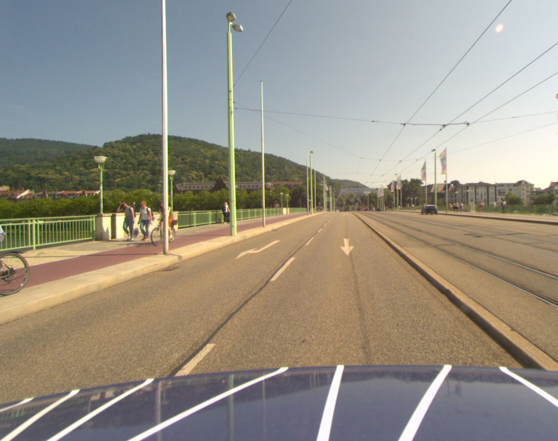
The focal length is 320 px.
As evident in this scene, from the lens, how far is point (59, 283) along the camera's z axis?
7.76 meters

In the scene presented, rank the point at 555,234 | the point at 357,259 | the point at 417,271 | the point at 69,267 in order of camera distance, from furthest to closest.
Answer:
1. the point at 555,234
2. the point at 69,267
3. the point at 357,259
4. the point at 417,271

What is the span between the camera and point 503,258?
7.58 meters

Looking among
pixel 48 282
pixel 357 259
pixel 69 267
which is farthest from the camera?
pixel 69 267

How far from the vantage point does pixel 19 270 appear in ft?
21.4

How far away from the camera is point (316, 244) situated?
13.4 m

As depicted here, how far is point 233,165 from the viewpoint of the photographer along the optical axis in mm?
16184

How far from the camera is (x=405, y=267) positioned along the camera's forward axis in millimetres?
7573

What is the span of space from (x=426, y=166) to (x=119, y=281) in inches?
2269

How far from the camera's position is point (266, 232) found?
19964mm

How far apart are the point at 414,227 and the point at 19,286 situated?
56.1 ft

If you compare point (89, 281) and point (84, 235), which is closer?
point (89, 281)

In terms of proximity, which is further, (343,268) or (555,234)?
(555,234)

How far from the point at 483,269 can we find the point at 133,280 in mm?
8022

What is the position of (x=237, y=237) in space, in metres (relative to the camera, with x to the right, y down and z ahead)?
(-1.82, 0.82, 16.46)

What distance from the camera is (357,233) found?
17.0 metres

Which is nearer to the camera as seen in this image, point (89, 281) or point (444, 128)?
point (89, 281)

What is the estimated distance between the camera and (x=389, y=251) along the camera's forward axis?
10.3 metres

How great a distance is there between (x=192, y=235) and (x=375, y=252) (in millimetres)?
10732

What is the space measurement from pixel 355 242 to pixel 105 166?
1079 cm

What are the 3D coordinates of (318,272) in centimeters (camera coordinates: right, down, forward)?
(108, 131, 809)

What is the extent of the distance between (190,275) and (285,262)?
2.62 metres

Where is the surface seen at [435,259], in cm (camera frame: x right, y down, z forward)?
(421, 107, 788)
